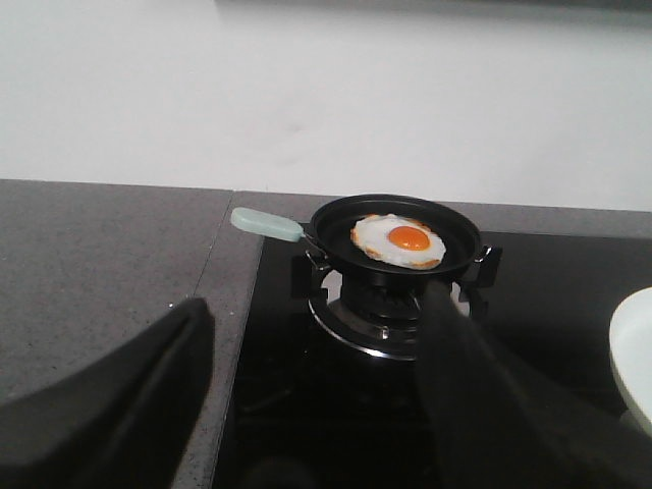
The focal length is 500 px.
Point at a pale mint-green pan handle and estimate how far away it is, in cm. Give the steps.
Pixel: (248, 219)
Opposite edges: (231, 216), (304, 234)
Apparent size = sqrt((304 - 231)**2 + (234 - 216)**2) = 75 px
Actual size ~ 6.4 cm
Depth = focal length * actual size / apparent size = 500 * 6.4 / 75 = 42.7 cm
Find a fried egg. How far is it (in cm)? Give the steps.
Pixel: (394, 239)
Opposite edges: (352, 228), (445, 253)
Apparent size = sqrt((445 - 352)**2 + (253 - 228)**2) = 96 px
Actual size ~ 9.4 cm
Depth = focal length * actual size / apparent size = 500 * 9.4 / 96 = 49.0 cm
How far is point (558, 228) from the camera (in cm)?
69.8
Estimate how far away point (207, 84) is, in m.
0.67
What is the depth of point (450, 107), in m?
0.70
